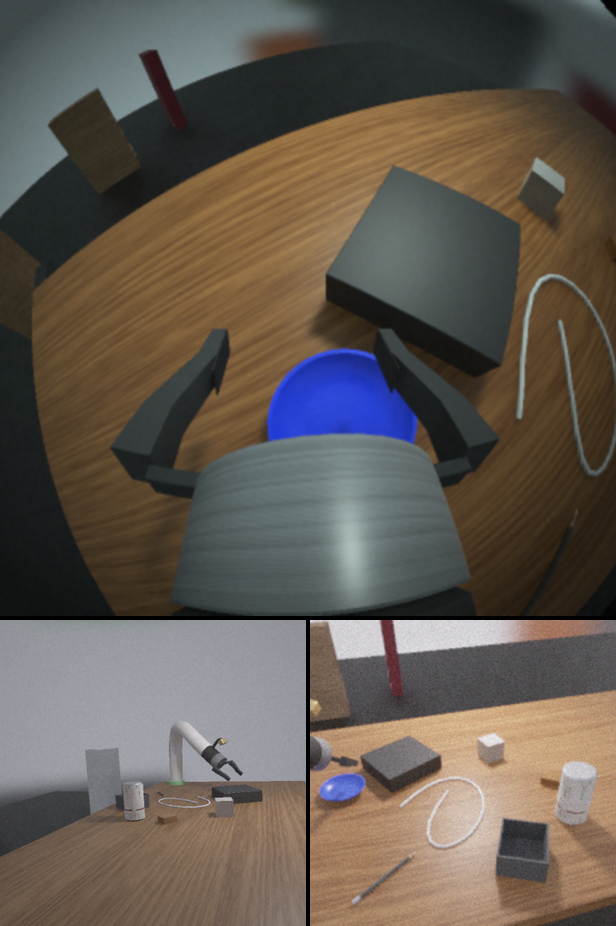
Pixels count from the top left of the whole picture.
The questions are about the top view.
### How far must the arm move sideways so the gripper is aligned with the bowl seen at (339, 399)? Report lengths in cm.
3.1cm to the right to line up with the bowl seen at (339, 399).

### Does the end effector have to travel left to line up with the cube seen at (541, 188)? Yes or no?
no

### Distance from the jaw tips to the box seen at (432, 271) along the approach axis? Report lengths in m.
0.052m along the approach axis.

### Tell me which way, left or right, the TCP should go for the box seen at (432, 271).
Confirmed: right.

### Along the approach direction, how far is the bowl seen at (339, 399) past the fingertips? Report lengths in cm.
1.7cm or so.

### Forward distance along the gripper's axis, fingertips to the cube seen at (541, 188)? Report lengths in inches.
Approx. 5.4in.

